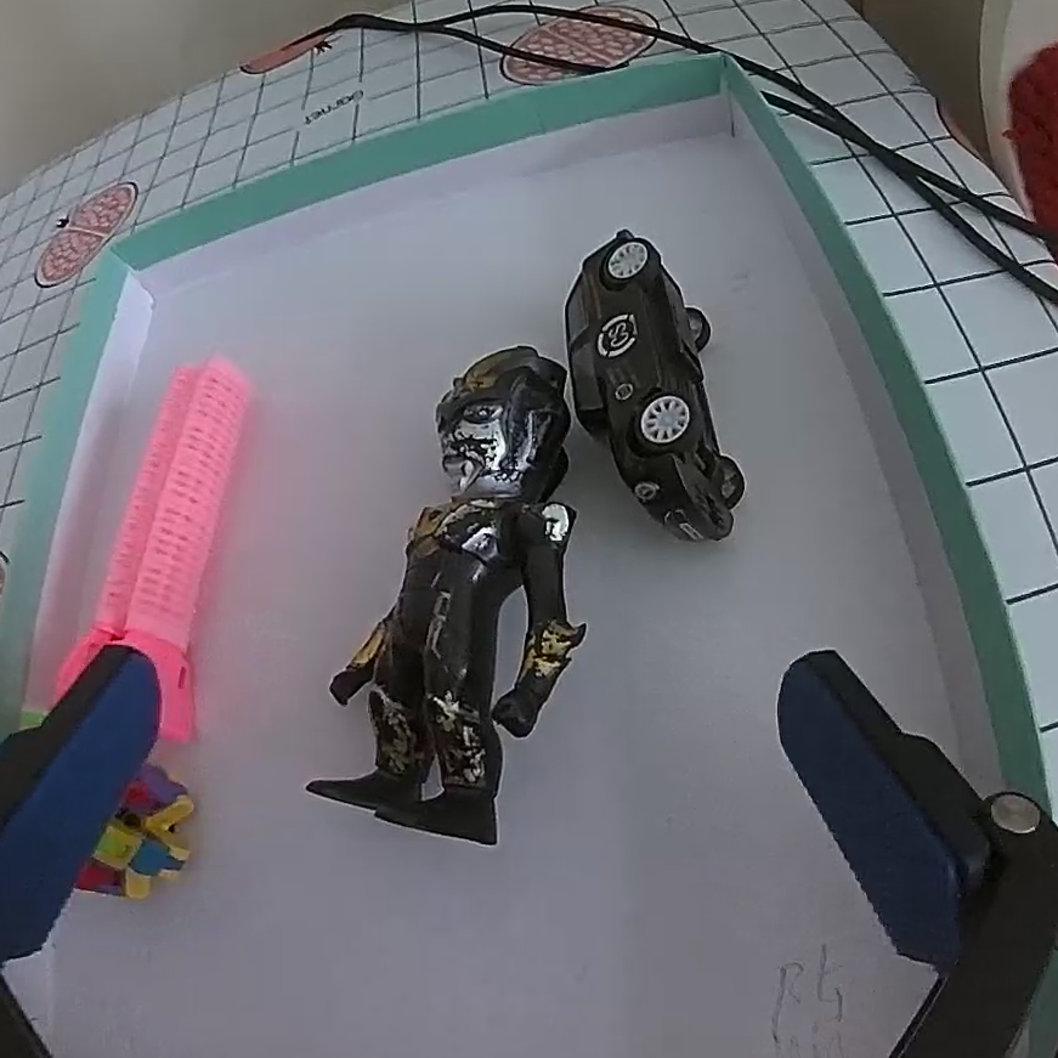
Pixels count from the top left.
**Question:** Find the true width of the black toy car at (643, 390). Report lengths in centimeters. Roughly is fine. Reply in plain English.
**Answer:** The black toy car at (643, 390) is roughly 3 cm across.

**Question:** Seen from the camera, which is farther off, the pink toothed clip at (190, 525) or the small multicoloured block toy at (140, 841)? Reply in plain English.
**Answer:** Of the pink toothed clip at (190, 525) and the small multicoloured block toy at (140, 841), the one farther from the camera is the pink toothed clip.

